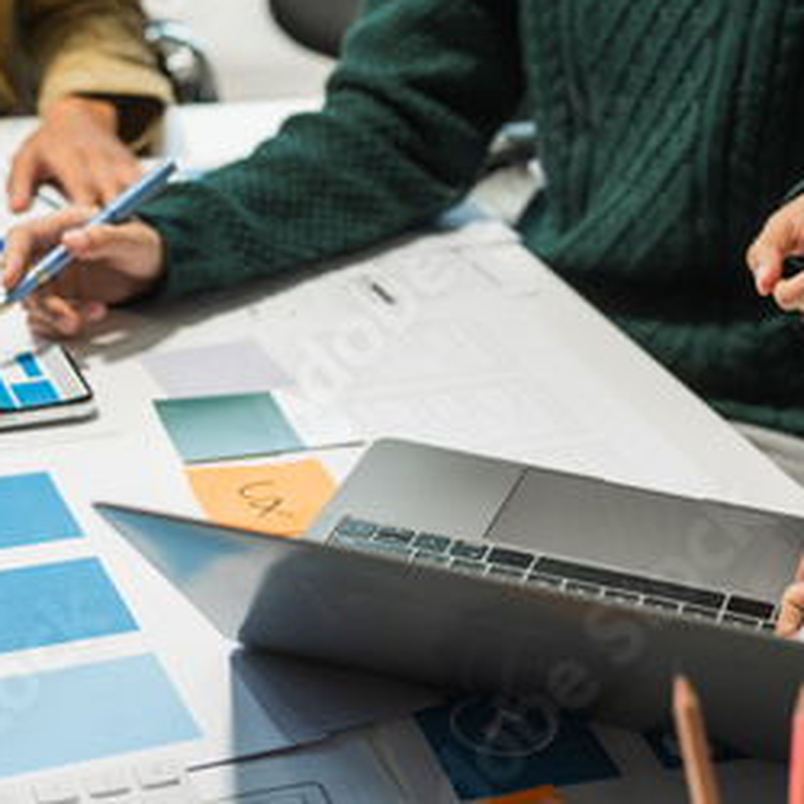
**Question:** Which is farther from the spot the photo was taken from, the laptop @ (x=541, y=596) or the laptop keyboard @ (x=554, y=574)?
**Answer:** The laptop keyboard is the farther one.

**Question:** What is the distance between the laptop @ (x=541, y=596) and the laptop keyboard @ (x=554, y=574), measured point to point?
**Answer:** Somewhere around 6.4 inches.

